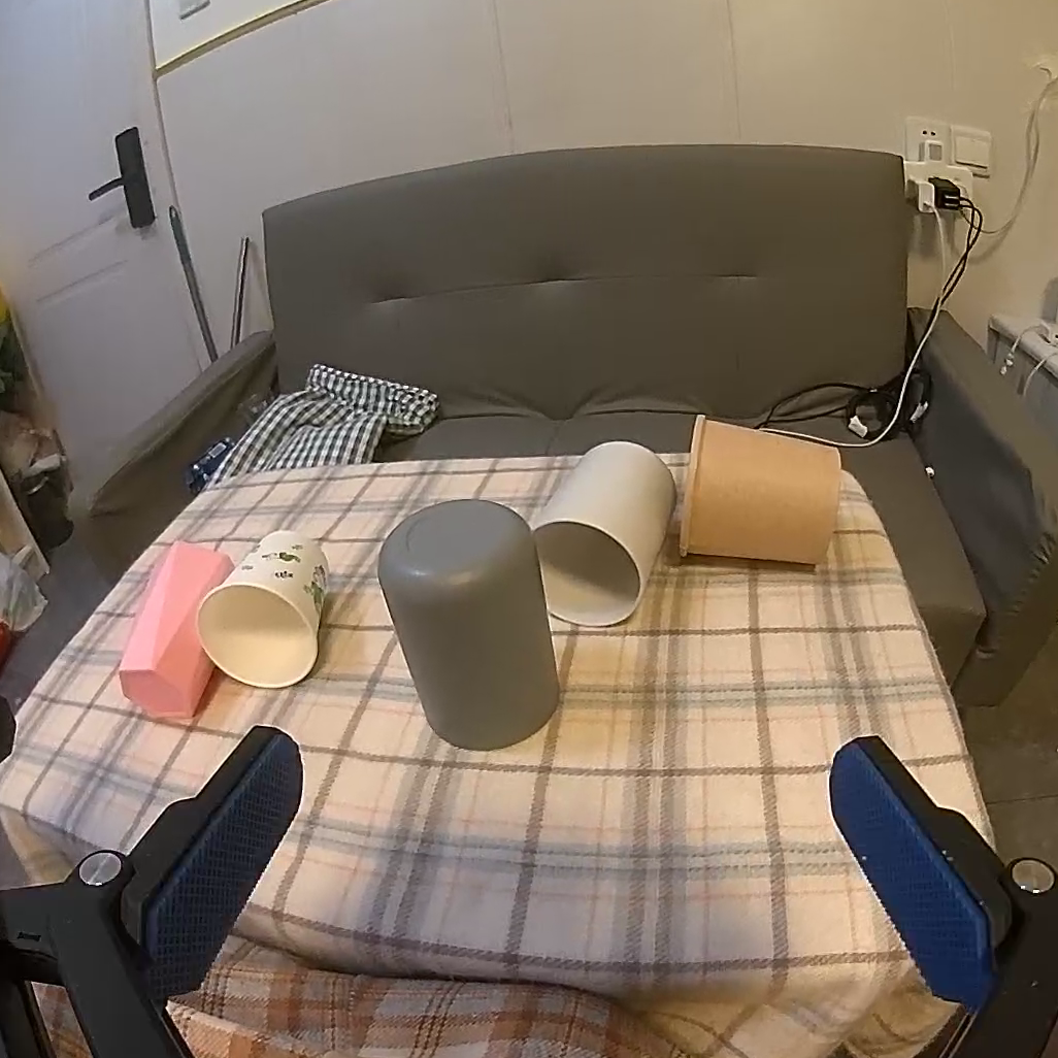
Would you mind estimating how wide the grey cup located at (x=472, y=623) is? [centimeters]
Somewhere near 6.4 centimeters.

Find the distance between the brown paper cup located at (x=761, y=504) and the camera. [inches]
The camera is 13.5 inches from the brown paper cup located at (x=761, y=504).

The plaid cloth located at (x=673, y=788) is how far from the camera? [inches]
10.4 inches, roughly.

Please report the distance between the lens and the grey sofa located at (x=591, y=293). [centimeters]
I'd say 96.6 centimeters.

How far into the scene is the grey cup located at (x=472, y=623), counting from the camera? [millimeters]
Roughly 248 millimeters.

